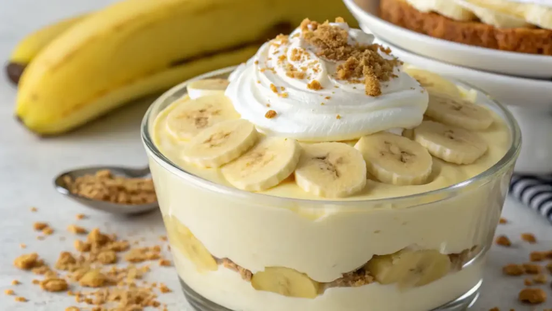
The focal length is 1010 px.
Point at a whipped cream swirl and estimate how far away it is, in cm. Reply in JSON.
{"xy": [318, 102], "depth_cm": 42.3}
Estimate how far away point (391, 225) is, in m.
0.39
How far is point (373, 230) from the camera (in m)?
0.39
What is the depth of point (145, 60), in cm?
64.1
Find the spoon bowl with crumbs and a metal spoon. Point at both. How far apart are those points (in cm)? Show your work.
Spoon bowl with crumbs: pixel (110, 188), depth ≈ 52.9 cm
Metal spoon: pixel (105, 203), depth ≈ 51.5 cm
Difference in the image plane ≈ 0.7 cm
Depth difference = 52.9 − 51.5 = 1.4 cm
Total distance = √(difference in the image plane² + depth difference²) = √(0.7² + 1.4²) = 1.6 cm
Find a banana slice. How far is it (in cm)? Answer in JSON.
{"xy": [409, 267], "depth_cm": 40.0}
